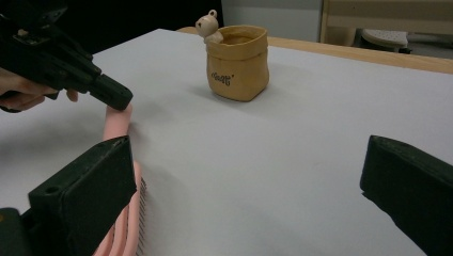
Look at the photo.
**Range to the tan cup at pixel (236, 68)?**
Along the camera's viewing axis, the tan cup at pixel (236, 68) is 0.275 m out.

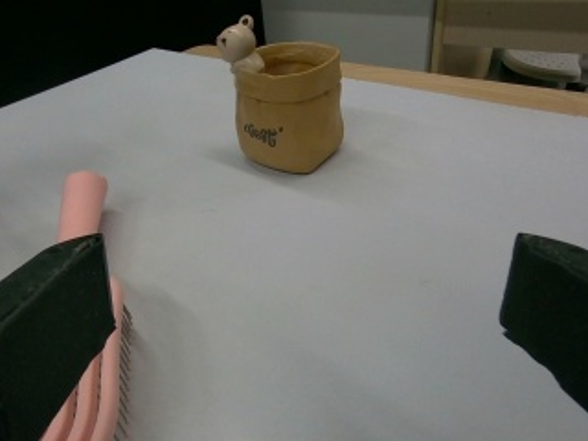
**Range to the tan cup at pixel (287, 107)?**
Along the camera's viewing axis, the tan cup at pixel (287, 107) is 0.270 m out.

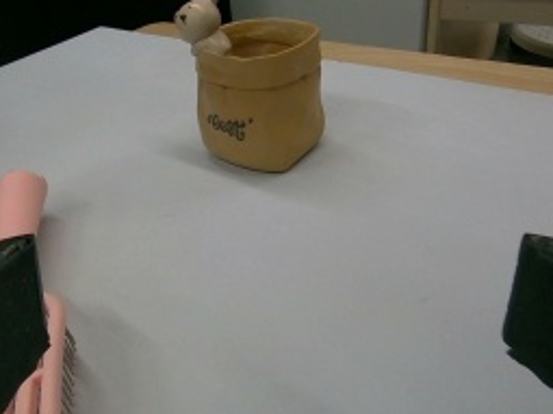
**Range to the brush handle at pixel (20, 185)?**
Along the camera's viewing axis, the brush handle at pixel (20, 185) is 0.277 m out.

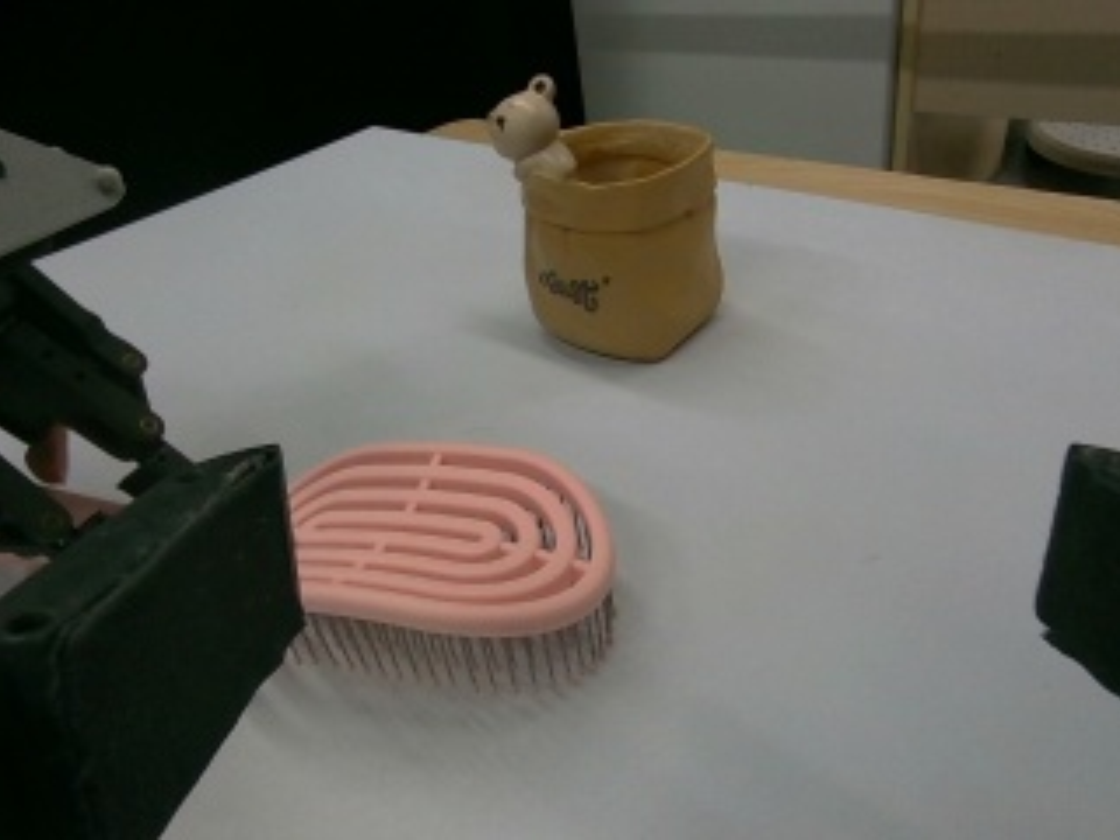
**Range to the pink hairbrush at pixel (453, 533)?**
Along the camera's viewing axis, the pink hairbrush at pixel (453, 533) is 0.204 m out.

